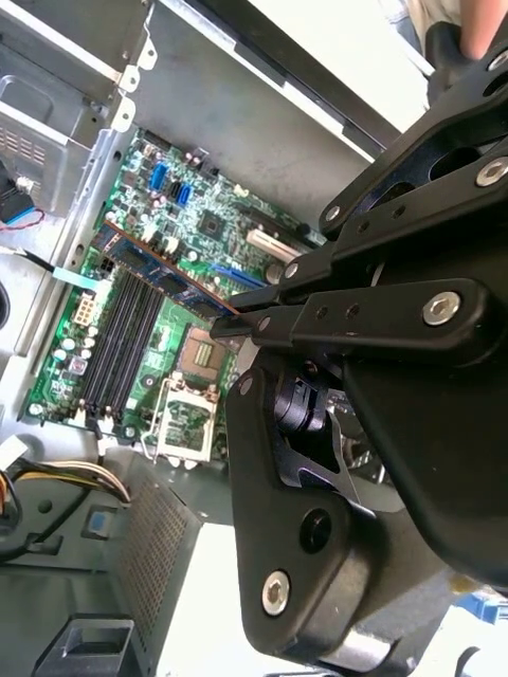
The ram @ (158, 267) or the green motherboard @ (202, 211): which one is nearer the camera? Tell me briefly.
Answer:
The ram sits closer.
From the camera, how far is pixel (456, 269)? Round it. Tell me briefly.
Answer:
It's 0.07 m away.
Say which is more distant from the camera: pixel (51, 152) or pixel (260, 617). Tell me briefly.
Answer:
Pixel (51, 152) is further.
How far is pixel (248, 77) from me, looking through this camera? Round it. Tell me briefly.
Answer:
Pixel (248, 77) sits about 0.26 m away.
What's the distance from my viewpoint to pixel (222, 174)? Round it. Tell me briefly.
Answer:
Somewhere near 0.38 m.
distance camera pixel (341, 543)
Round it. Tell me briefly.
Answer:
I'd estimate 0.06 m.
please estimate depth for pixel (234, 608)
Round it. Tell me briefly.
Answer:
0.23 m.
